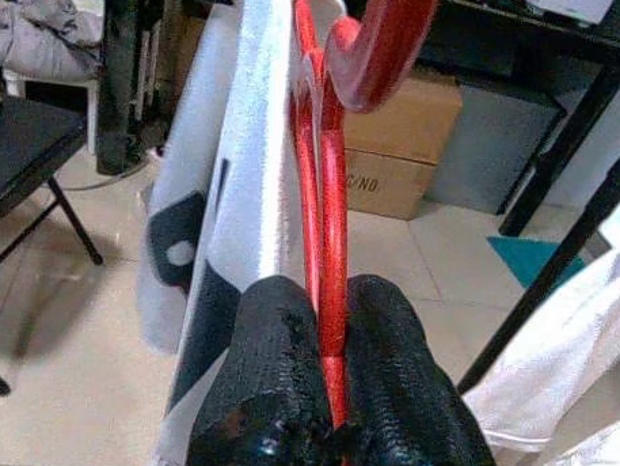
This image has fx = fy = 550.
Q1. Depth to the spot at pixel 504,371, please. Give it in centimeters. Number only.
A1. 53.8

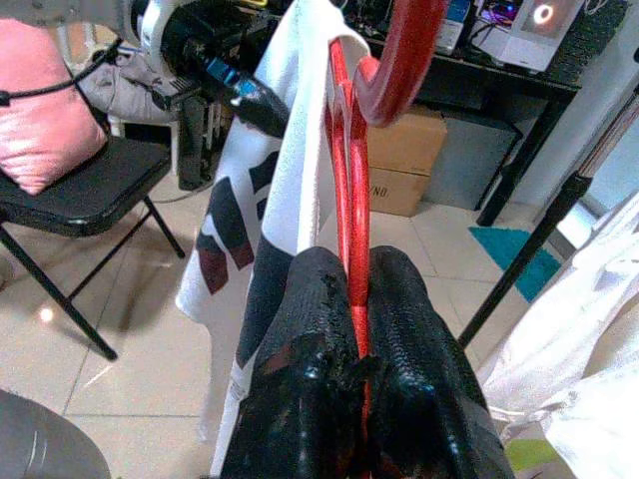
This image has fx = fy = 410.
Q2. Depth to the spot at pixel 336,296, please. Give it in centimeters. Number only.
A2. 7.2

